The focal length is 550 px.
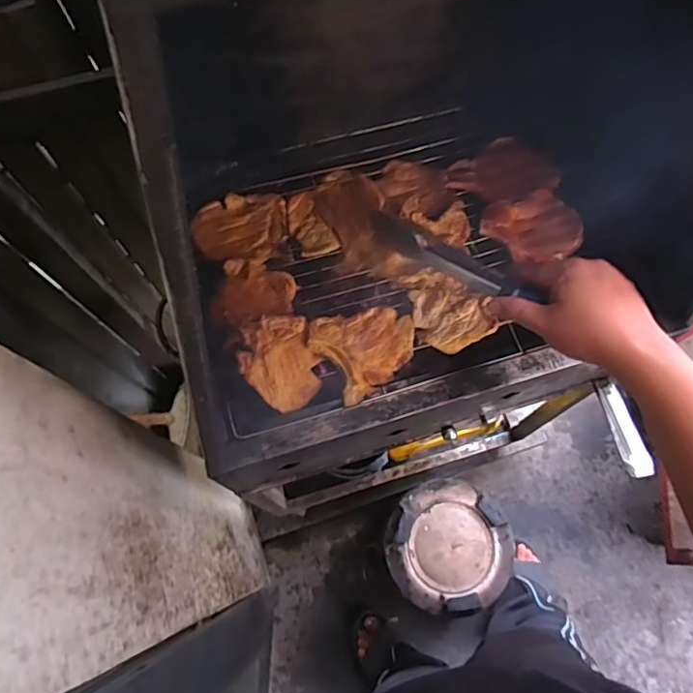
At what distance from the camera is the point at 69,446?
0.45m

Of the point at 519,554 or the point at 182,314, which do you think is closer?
the point at 182,314

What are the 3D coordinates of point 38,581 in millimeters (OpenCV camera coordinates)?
(-195, 149, 351)

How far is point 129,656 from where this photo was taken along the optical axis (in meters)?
0.45

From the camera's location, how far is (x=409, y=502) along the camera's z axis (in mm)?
1175

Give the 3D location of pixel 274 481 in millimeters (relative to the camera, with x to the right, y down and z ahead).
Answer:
(-101, 192, 776)

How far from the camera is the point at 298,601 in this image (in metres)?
1.34

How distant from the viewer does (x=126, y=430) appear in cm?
61.0

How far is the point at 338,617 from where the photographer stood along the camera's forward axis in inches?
53.28

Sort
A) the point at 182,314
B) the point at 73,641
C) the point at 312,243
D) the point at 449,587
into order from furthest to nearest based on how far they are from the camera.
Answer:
the point at 449,587
the point at 312,243
the point at 73,641
the point at 182,314

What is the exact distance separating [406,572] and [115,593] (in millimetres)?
788

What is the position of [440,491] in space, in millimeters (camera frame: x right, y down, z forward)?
(208, 319, 1192)

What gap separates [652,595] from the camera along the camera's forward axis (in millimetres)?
1423

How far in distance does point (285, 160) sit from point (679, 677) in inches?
60.48

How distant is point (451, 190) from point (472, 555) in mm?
770

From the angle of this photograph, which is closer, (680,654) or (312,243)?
(312,243)

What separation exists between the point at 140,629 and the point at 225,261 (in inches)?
15.88

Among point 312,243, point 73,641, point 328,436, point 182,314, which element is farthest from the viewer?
point 312,243

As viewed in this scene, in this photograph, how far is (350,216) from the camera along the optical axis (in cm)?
60.6

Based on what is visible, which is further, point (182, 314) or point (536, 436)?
point (536, 436)

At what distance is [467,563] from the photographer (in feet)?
3.71

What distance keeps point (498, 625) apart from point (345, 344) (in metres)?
0.95

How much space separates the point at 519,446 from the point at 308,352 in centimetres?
96.0
